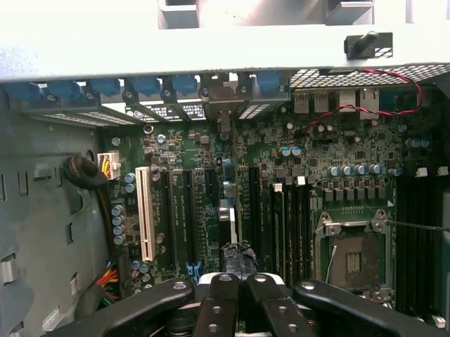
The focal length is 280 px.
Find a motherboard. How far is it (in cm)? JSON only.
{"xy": [286, 182], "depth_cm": 24.6}
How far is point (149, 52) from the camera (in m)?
0.107
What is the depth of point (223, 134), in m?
0.255
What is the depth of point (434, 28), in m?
0.109
